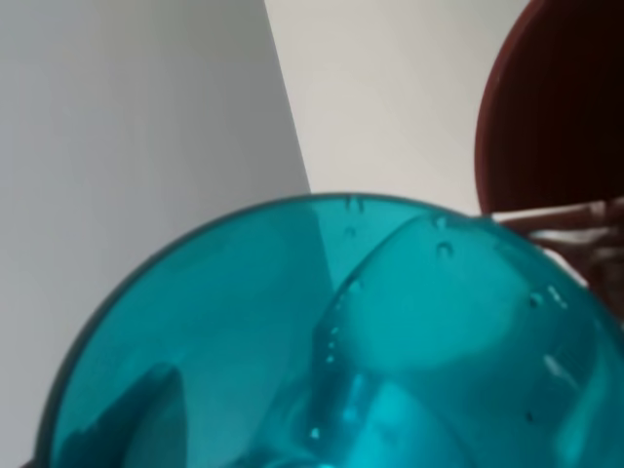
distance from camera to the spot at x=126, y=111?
Roughly 36.1 cm.

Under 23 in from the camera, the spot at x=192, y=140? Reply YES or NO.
YES

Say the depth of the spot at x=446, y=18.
Estimated at 26.2 cm.

